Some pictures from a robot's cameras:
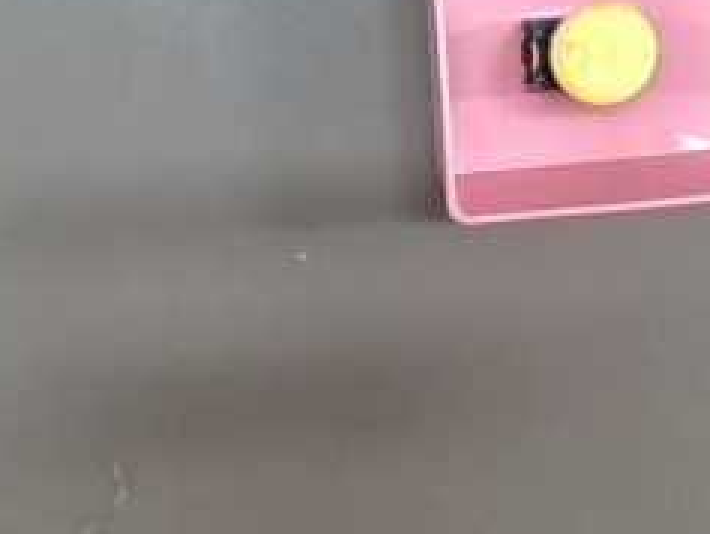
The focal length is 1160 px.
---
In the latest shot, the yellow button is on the right.
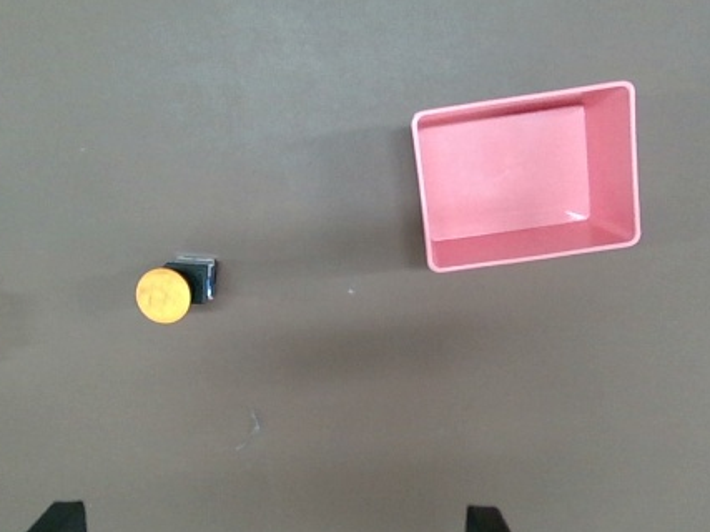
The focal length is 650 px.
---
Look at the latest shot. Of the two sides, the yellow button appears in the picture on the left.
